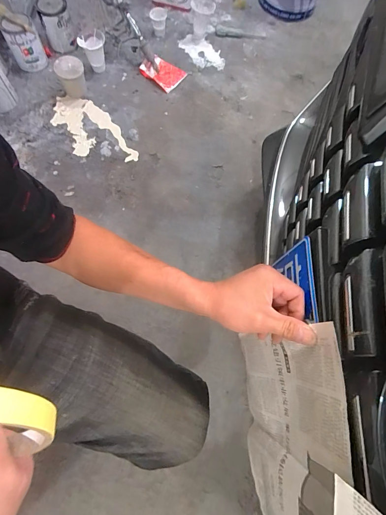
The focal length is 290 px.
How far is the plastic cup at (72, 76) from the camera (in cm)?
100.2
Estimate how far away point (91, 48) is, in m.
1.009
